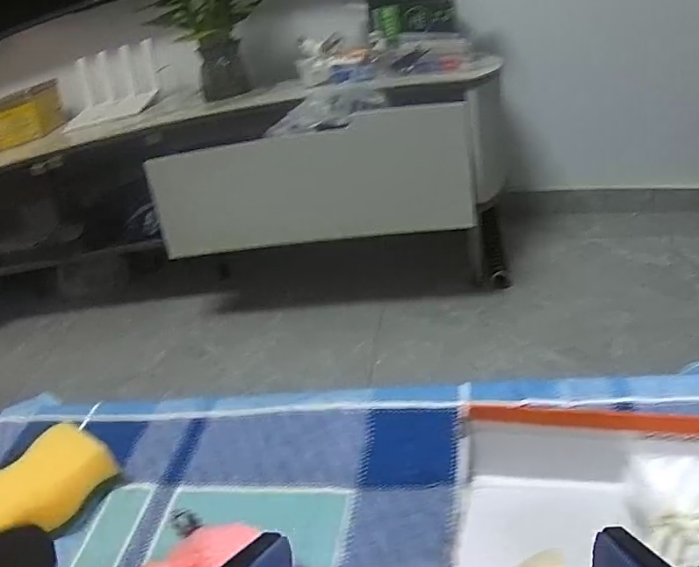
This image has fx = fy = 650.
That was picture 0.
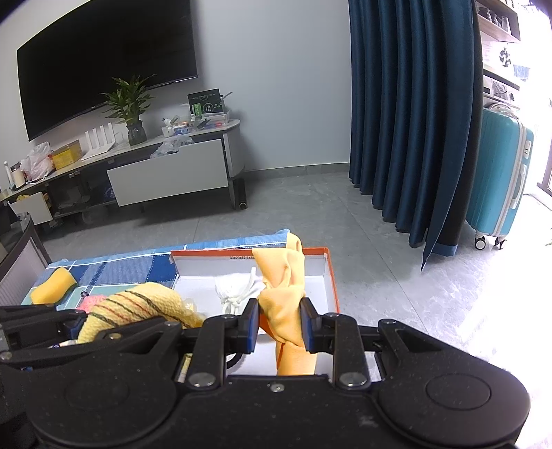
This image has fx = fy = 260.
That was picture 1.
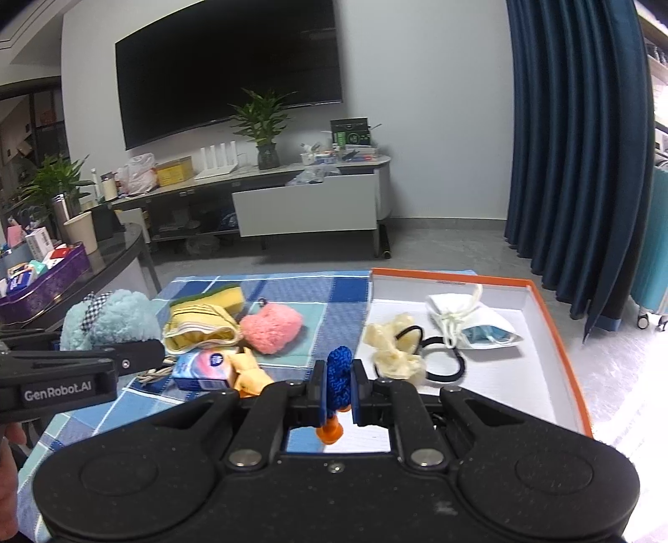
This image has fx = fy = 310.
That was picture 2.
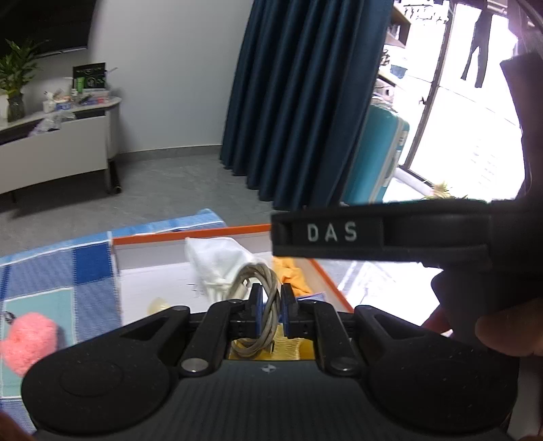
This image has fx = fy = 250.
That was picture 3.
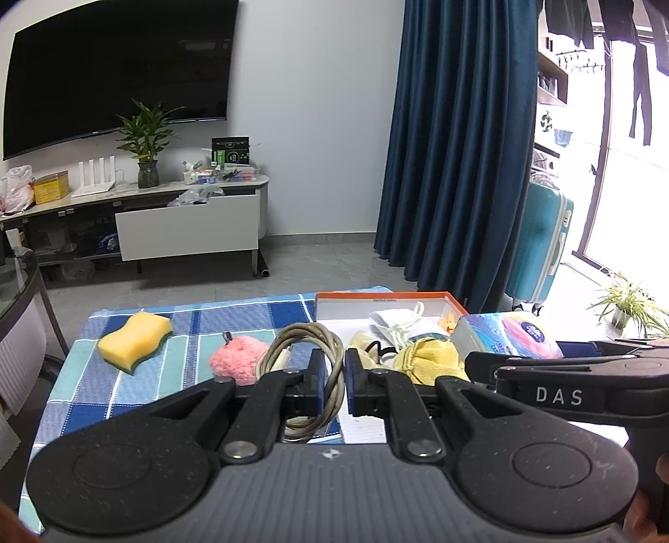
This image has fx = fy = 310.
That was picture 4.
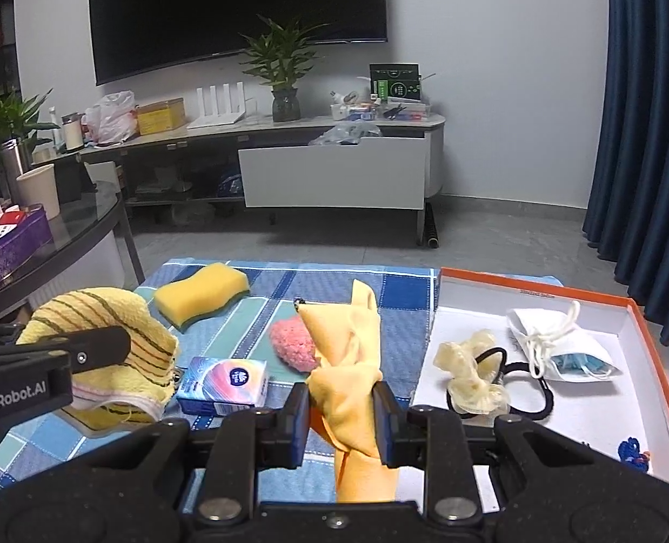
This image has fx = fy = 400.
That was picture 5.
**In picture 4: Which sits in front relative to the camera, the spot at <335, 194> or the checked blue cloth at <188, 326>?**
The checked blue cloth at <188, 326>.

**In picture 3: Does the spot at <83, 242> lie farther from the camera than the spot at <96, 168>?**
No.

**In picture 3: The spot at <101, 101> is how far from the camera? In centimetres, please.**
About 85.9 centimetres.

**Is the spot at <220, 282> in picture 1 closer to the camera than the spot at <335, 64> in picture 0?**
Yes.

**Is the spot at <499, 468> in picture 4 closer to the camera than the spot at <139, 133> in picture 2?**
Yes.

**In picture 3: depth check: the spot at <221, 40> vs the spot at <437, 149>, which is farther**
The spot at <437, 149>.

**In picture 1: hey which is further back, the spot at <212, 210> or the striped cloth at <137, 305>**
The spot at <212, 210>.

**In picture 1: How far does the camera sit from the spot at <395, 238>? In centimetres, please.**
About 106.7 centimetres.

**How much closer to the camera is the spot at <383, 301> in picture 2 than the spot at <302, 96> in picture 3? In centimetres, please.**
51.4 centimetres.

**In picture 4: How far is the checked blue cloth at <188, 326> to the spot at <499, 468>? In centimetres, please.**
About 48.2 centimetres.

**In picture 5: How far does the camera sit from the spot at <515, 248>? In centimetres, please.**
About 141.9 centimetres.

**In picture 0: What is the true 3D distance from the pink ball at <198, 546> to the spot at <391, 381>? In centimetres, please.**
About 84.9 centimetres.

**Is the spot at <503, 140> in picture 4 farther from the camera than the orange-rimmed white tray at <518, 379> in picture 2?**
Yes.

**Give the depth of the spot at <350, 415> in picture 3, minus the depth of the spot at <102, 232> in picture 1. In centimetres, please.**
-128.6 centimetres.

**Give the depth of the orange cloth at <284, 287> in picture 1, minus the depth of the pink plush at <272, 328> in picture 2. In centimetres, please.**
-21.0 centimetres.

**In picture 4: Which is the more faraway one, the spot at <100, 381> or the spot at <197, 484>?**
The spot at <100, 381>.

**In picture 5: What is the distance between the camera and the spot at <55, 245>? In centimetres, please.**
About 55.9 centimetres.

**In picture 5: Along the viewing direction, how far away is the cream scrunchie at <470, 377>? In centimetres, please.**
About 27.3 centimetres.

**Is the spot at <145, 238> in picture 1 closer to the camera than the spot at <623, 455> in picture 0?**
No.

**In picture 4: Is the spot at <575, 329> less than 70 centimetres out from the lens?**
No.

